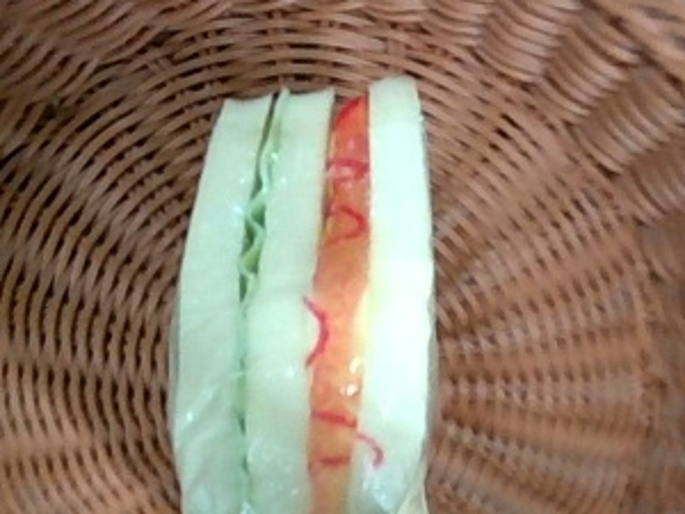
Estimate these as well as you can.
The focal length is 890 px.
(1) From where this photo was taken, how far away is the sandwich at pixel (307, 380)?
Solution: 15.4 cm.
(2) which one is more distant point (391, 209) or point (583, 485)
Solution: Point (583, 485).
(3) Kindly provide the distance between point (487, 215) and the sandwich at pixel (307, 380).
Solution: 12.2 cm.
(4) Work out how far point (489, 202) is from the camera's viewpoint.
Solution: 26.0 cm.
